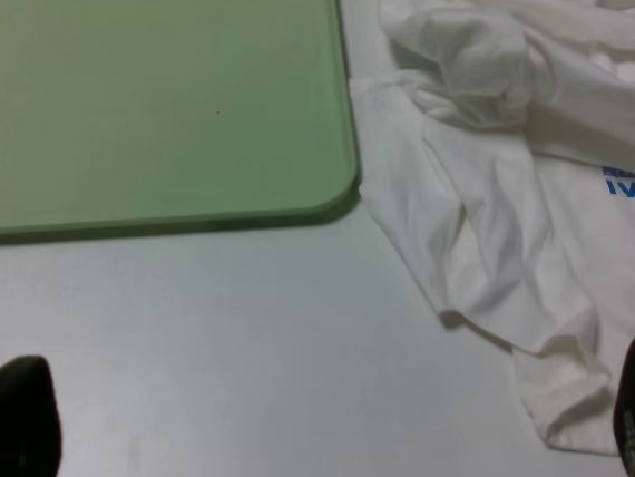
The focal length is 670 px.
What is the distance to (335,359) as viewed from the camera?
31.1 centimetres

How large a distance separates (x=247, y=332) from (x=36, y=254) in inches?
4.31

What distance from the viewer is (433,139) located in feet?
1.094

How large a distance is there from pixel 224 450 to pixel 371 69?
221 mm

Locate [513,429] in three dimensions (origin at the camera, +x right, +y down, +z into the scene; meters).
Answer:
(0.086, 0.084, 0.300)

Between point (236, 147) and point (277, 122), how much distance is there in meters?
0.027

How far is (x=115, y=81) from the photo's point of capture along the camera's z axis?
0.375 m

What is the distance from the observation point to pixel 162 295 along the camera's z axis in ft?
1.051

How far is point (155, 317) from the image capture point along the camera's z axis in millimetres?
316

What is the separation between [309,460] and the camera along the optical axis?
0.289 metres

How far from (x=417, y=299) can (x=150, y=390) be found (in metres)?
0.130

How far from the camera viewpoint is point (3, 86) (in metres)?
0.374

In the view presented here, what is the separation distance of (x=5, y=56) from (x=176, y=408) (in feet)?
0.748

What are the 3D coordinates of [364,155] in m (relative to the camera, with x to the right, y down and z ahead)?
(0.024, -0.042, 0.343)

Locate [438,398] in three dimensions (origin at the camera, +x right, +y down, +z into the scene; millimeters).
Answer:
(54, 72, 305)

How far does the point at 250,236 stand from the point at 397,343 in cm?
8.9

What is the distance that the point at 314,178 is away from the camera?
343 millimetres

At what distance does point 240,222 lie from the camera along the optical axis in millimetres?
339
